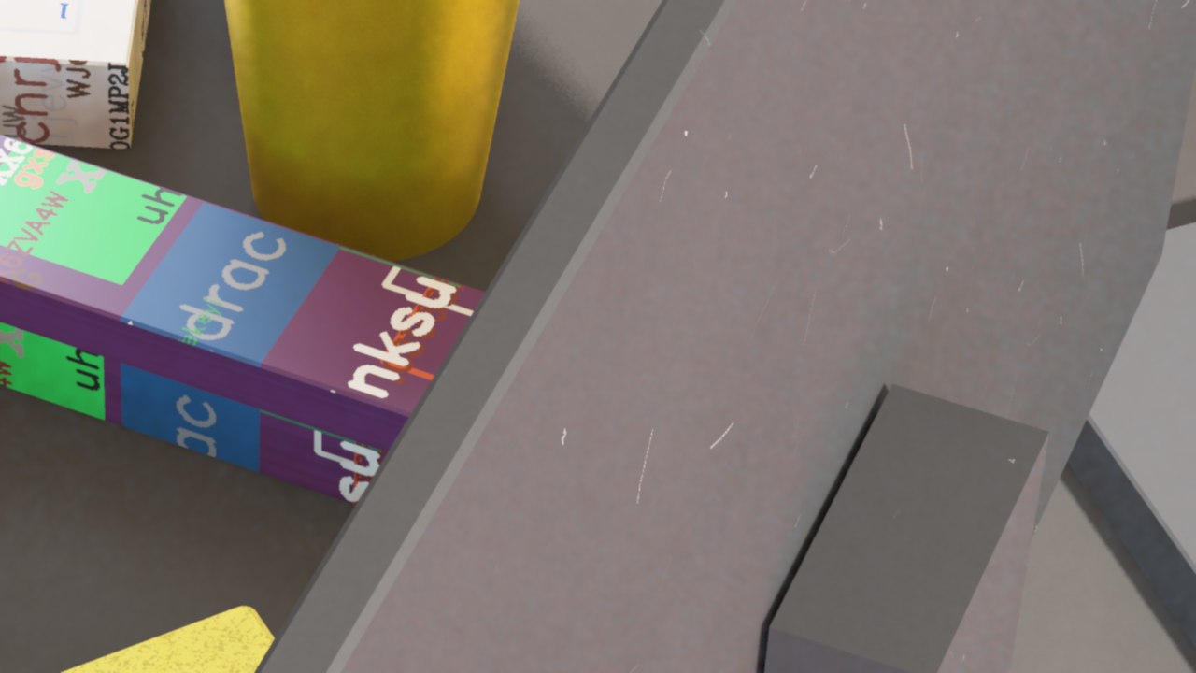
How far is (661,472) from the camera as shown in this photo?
0.609m

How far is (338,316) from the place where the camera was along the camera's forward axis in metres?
1.099

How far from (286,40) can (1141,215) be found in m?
0.238

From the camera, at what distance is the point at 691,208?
58.3 centimetres

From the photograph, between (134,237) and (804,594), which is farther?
(134,237)

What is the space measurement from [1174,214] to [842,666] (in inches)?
19.95

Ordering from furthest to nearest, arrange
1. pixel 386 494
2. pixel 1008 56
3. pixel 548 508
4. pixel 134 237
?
pixel 134 237 > pixel 1008 56 > pixel 548 508 > pixel 386 494

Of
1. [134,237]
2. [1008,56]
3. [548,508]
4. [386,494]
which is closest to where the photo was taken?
[386,494]

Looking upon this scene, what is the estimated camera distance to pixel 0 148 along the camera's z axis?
1.134 meters

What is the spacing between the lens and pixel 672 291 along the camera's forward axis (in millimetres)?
585

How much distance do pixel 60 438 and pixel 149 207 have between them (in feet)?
0.187

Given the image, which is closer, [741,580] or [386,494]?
[386,494]

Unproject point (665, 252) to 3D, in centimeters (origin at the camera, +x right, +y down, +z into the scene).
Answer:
(0.8, -1.0, 57.6)

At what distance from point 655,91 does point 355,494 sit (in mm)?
550

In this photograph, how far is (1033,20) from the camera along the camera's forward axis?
0.774 meters

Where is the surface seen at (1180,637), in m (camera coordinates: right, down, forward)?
(0.130, 0.067, 1.089)

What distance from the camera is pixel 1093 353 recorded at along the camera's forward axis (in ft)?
3.126

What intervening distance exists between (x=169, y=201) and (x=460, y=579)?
23.78 inches

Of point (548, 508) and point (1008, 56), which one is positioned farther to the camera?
point (1008, 56)

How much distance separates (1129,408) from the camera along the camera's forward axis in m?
1.112

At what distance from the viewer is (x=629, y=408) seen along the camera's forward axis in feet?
1.909

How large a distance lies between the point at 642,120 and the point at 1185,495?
0.556 metres

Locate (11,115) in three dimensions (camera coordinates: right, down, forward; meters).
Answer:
(-0.142, -0.053, 1.181)
